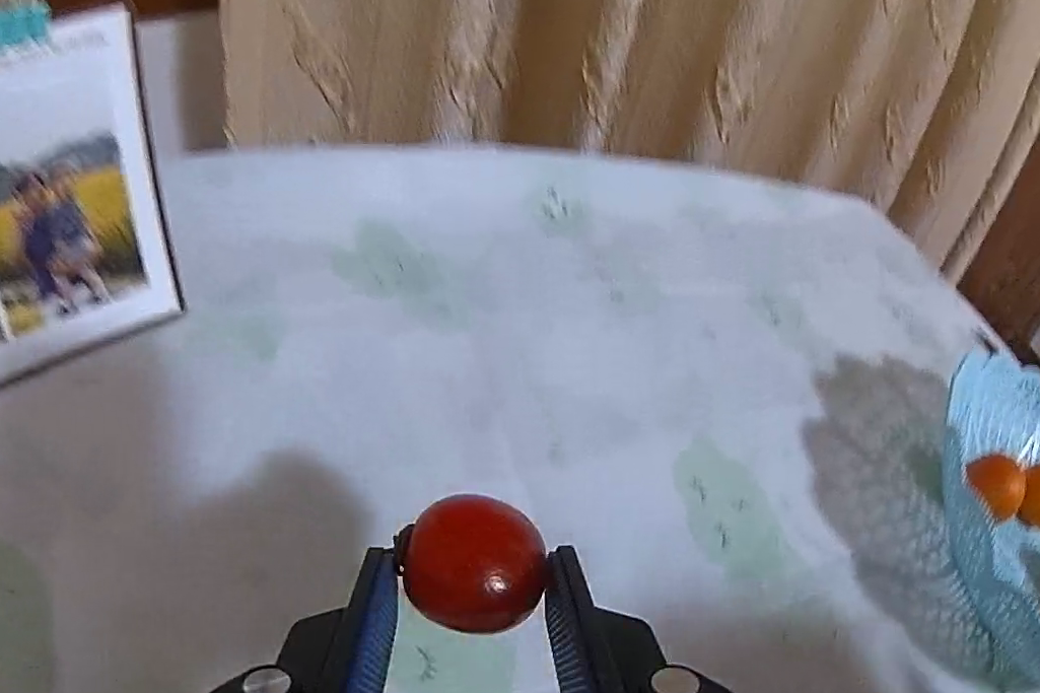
**Question:** How wide is the red fruit at pixel x=474, y=558, so I know how far to open the claw? I need it in centimetres. Digits only.
**Answer:** 2.7

**Question:** Please identify which of the red fruit at pixel x=474, y=558 and the light blue lattice basket at pixel x=1003, y=407 is nearest the camera.
**Answer:** red fruit

**Question:** Length of the straight line joining the light blue lattice basket at pixel x=1003, y=407 and the red fruit at pixel x=474, y=558? I need it in centimetres. Digits only.
**Answer:** 34.6

